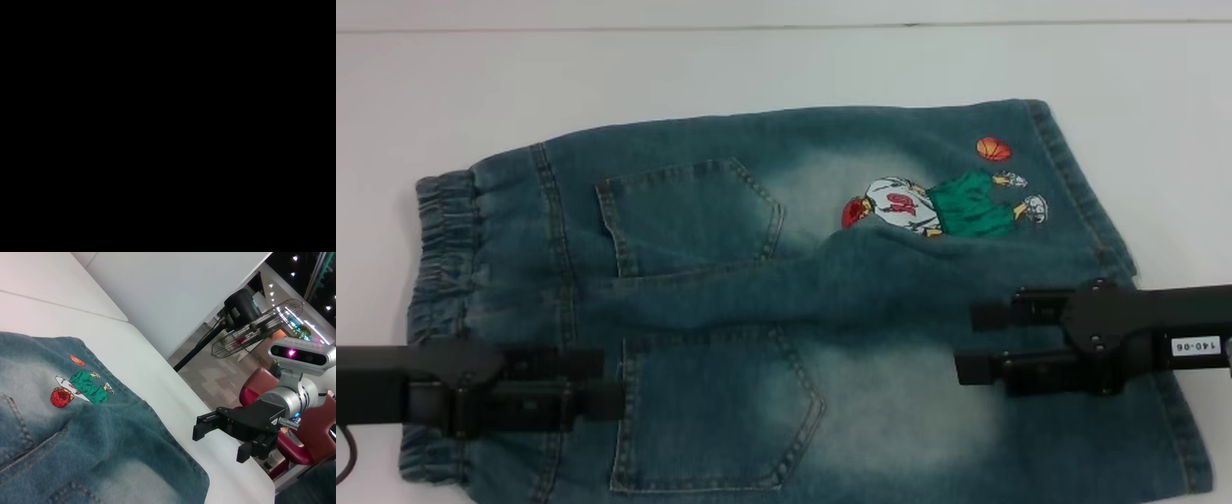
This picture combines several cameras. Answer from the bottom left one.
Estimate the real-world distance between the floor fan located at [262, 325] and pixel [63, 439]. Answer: 158.7cm
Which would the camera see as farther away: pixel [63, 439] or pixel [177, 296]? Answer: pixel [177, 296]
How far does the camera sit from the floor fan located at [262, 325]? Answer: 172.4cm
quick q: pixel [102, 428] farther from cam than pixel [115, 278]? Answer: no
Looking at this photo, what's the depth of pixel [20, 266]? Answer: 62.3cm
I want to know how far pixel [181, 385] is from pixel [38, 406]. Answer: 53.6cm
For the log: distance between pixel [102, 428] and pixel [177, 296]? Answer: 66.5cm
